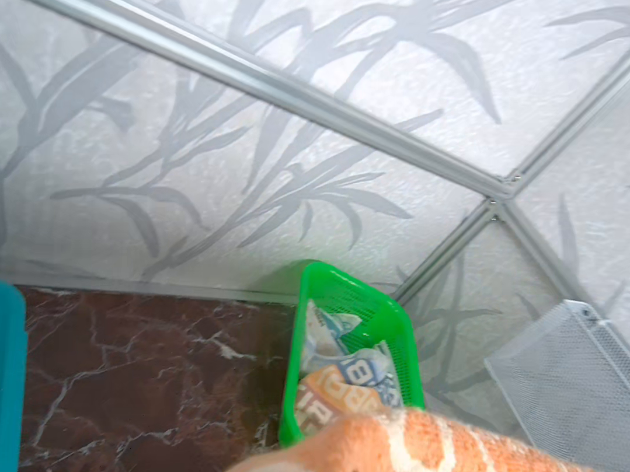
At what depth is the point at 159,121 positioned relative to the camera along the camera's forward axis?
0.515 m

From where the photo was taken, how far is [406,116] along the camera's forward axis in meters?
0.631

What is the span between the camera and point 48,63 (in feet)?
1.436

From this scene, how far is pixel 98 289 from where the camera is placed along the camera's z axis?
24.89 inches

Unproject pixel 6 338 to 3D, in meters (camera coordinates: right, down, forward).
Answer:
(-0.320, 0.102, 0.418)

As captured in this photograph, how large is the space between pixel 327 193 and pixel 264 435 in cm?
38.6

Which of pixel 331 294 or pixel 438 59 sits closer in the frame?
pixel 438 59

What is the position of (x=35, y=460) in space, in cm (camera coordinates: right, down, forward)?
(-31.5, 23.9, 44.1)

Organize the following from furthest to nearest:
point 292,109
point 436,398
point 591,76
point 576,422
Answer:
point 436,398
point 591,76
point 576,422
point 292,109

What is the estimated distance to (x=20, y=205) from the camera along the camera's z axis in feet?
1.748

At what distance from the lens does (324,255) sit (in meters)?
0.813

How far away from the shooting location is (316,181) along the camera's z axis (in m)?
0.668

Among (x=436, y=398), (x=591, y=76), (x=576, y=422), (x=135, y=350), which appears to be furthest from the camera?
(x=436, y=398)

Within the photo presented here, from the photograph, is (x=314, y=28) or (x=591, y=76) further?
(x=591, y=76)

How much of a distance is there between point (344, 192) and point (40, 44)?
446mm

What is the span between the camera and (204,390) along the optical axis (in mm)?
597

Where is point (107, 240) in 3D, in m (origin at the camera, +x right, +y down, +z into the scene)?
(-0.314, 0.009, 0.615)

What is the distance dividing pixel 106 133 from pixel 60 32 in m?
0.111

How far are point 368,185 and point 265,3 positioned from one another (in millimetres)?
333

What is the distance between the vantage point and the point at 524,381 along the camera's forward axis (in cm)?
67.6

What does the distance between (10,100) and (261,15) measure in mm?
284

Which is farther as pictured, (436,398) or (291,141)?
(436,398)

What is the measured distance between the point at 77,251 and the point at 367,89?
0.485 meters
